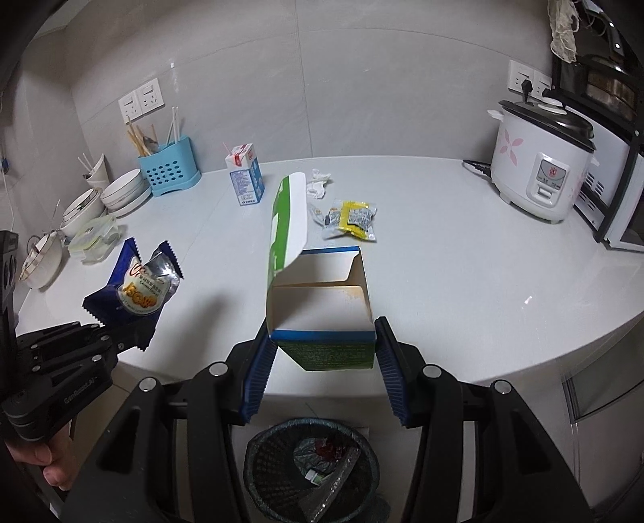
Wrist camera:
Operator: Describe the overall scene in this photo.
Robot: Black gripper jaws are around an open cardboard box in front of a glossy kitchen counter, with an open waste bin below. Bowls, a utensil basket, a small carton, some packets and a rice cooker sit on the counter against a grey tiled wall. At the left, another black gripper holds a shiny snack packet.
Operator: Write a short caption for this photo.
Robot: Two grippers handle packaging above a bin at a kitchen counter.
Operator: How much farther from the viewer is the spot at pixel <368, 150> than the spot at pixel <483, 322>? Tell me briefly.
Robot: The spot at pixel <368, 150> sits 12.8 inches further back.
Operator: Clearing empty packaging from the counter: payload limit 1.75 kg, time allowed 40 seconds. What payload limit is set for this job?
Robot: 1.75 kg
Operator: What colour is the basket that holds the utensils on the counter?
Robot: Light blue
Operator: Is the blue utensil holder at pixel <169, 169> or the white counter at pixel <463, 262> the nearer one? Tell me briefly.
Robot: The white counter is closer to the camera.
